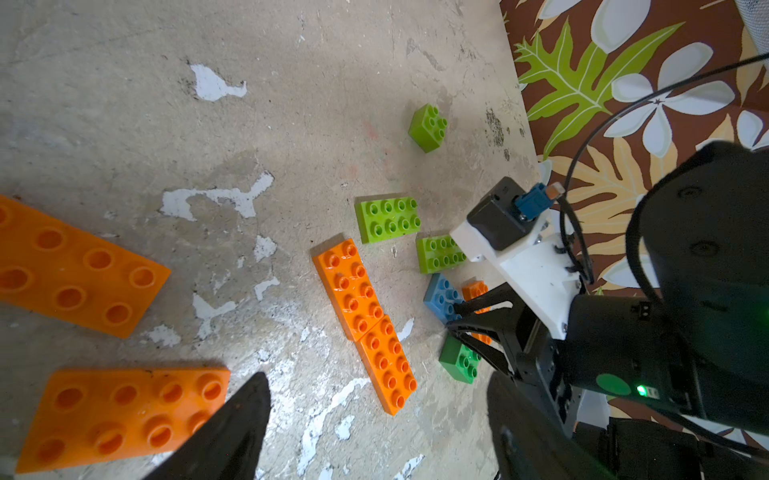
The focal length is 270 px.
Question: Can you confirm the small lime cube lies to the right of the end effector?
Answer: yep

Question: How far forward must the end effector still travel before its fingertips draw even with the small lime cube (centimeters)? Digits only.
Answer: 22.2

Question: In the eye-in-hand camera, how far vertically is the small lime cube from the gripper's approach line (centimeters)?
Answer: up by 5.8

